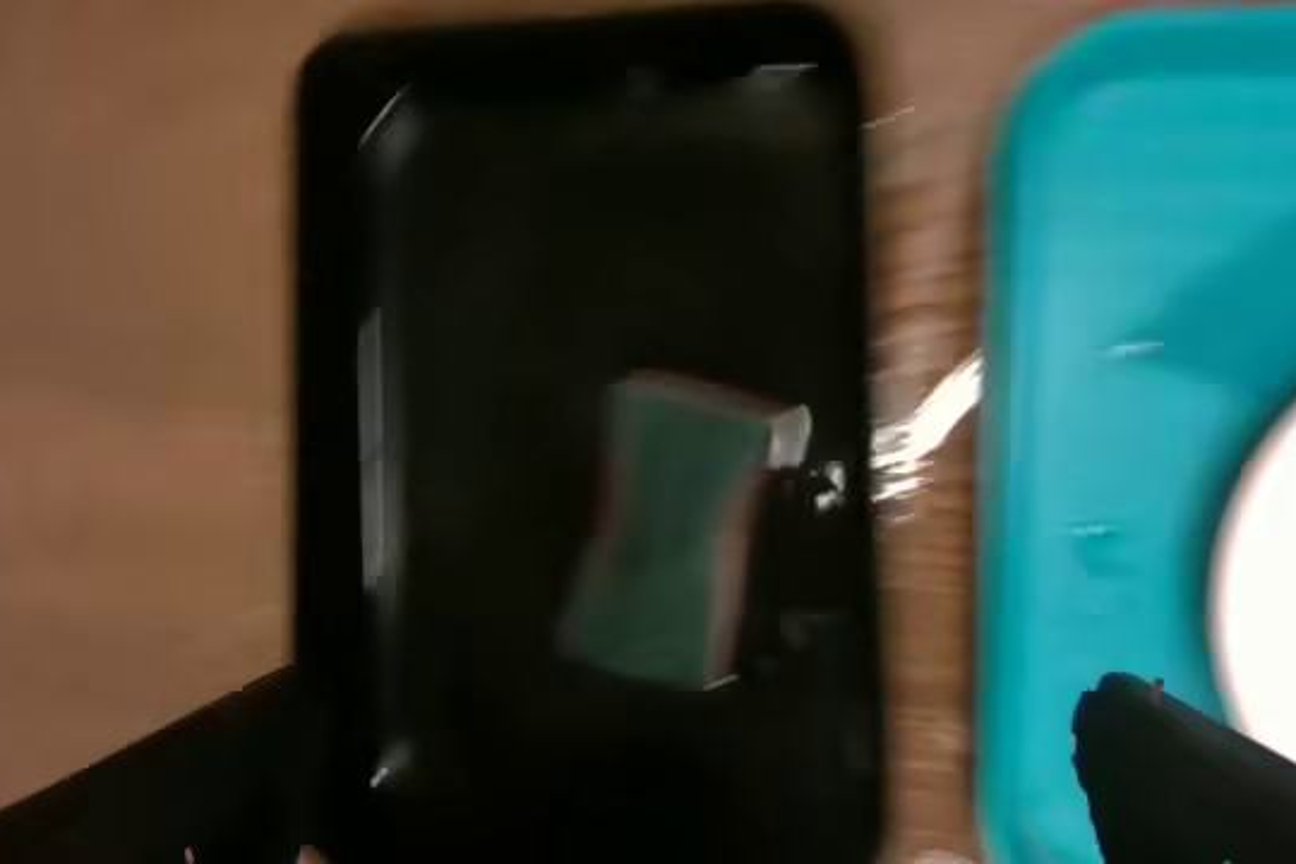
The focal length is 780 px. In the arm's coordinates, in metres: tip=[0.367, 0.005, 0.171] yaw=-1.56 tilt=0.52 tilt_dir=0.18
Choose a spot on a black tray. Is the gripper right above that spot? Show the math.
Black tray: pixel (488, 265)
Spot straight below the gripper: (749, 560)
Gap right in the picture ≈ -0.095 m
Gap up in the picture ≈ 0.102 m
Picture right, in the arm's axes = (cos(yaw), sin(yaw)) = (cos(-1.56), sin(-1.56)) = (0.011, -1.000)
Picture up, in the arm's axes = (-sin(yaw), cos(yaw)) = (1.000, 0.011)
Move = gap right × picture right + gap up × picture up = -0.095 × (0.011, -1.000) + 0.102 × (1.000, 0.011) = (0.101, 0.096) m
New position = tip + move = (0.367, 0.005) + (0.101, 0.096) = (0.468, 0.101) m
Length of the move = √(0.101² + 0.096²) = 0.139 m
Lined up (within 0.02 m)? 0.139 ≥ 0.02, so no
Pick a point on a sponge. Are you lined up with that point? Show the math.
Sponge: pixel (666, 534)
Spot straight below the gripper: (749, 560)
Gap right in the picture ≈ -0.028 m
Gap up in the picture ≈ 0.008 m
Picture right, in the arm's axes = (cos(yaw), sin(yaw)) = (cos(-1.56), sin(-1.56)) = (0.011, -1.000)
Picture up, in the arm's axes = (-sin(yaw), cos(yaw)) = (1.000, 0.011)
Move = gap right × picture right + gap up × picture up = -0.028 × (0.011, -1.000) + 0.008 × (1.000, 0.011) = (0.008, 0.028) m
New position = tip + move = (0.367, 0.005) + (0.008, 0.028) = (0.375, 0.033) m
Length of the move = √(0.008² + 0.028²) = 0.029 m
Lined up (within 0.02 m)? 0.029 ≥ 0.02, so no
